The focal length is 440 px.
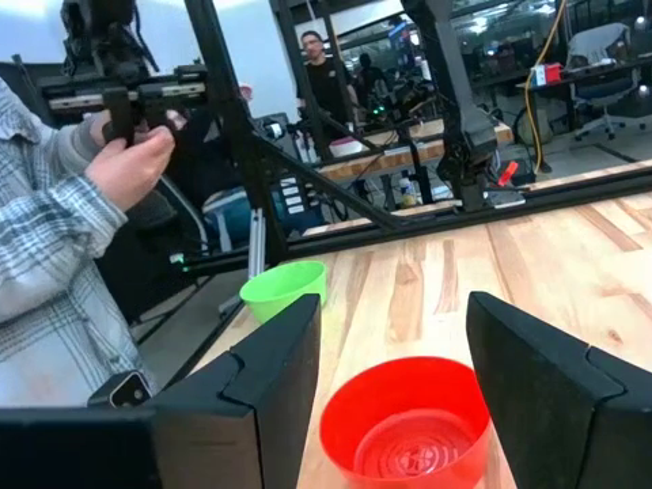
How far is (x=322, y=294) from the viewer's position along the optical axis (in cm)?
60.0

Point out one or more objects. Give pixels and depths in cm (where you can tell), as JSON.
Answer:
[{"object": "plaid shirt", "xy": [10, 232]}, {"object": "red bowl", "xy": [406, 421], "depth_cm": 34.8}]

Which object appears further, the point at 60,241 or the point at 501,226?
the point at 501,226

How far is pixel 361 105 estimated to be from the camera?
2274 millimetres

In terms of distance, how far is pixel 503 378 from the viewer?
85mm

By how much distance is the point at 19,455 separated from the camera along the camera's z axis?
35 mm

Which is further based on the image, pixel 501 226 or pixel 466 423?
pixel 501 226

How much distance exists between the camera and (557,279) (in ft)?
1.600

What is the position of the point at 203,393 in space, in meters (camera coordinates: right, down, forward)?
(-0.017, 0.020, 0.062)

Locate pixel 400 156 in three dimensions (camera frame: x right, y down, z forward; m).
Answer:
(0.315, -0.369, 1.848)

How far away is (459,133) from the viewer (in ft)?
2.270

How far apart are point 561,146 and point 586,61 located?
0.924 m

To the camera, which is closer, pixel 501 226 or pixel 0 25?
pixel 501 226

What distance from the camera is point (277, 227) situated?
2.728 ft

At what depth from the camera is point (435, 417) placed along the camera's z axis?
0.342 meters

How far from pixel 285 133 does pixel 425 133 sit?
2.076 ft

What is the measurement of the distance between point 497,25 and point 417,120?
299.0 cm

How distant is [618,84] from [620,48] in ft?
1.560
